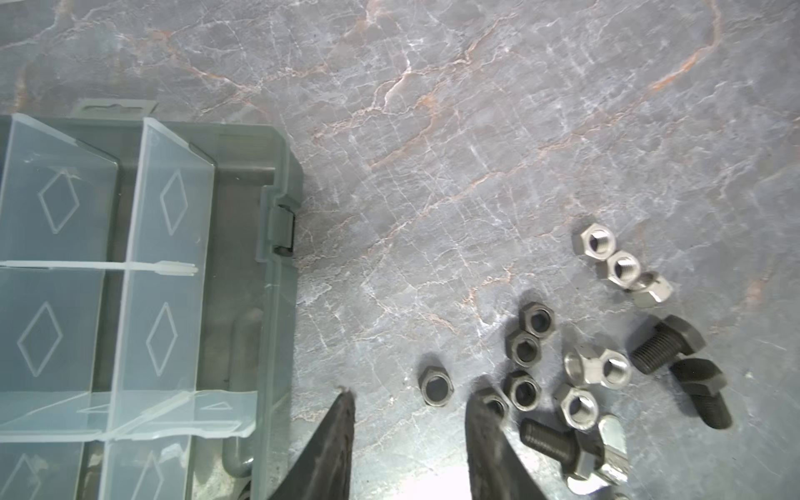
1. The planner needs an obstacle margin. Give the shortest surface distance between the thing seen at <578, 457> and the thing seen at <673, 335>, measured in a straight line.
About 58 mm.
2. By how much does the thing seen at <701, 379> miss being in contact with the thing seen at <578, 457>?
About 75 mm.
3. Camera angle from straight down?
About 5°.
